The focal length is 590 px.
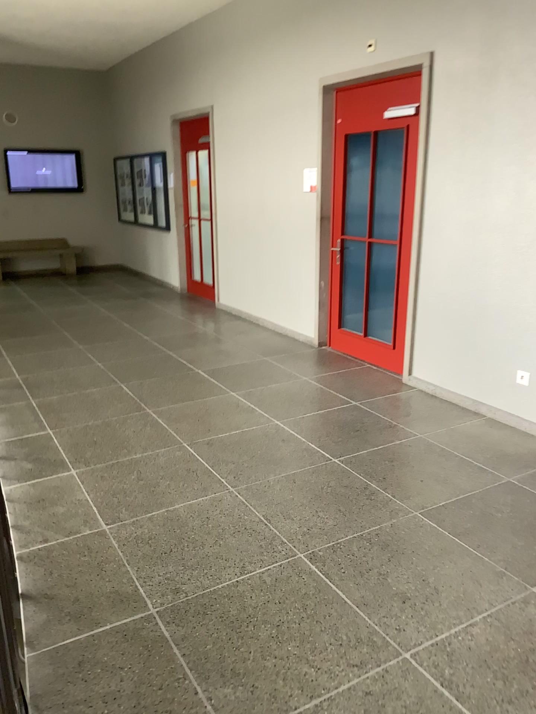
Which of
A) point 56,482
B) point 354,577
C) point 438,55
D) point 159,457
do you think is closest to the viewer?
point 354,577

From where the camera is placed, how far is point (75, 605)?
7.66ft

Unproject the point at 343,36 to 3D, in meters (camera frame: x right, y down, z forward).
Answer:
(0.61, -2.52, 4.78)

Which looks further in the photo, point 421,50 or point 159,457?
point 421,50

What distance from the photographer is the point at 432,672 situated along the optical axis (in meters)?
2.01

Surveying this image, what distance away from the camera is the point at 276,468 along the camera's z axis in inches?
136

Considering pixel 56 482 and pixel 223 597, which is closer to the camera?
pixel 223 597

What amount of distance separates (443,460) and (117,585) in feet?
6.59

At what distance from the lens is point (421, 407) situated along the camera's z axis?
171 inches

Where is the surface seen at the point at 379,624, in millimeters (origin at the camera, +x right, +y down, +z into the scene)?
(422, 1032, 2225)

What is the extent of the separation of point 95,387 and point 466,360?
9.40 feet

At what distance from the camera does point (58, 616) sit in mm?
2273

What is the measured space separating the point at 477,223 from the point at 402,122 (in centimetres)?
119

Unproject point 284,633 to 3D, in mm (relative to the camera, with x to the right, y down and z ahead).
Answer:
(66, 1049, 2195)

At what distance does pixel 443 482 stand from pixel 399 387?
4.98 feet

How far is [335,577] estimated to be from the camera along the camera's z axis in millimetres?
2494

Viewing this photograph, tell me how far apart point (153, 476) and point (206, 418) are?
859mm

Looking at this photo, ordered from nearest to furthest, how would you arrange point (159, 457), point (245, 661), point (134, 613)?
1. point (245, 661)
2. point (134, 613)
3. point (159, 457)

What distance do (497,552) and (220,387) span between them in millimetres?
2578

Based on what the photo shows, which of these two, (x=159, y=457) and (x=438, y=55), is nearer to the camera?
(x=159, y=457)

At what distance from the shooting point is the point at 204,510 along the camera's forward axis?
302 cm

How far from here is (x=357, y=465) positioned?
11.4ft

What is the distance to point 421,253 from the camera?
454cm
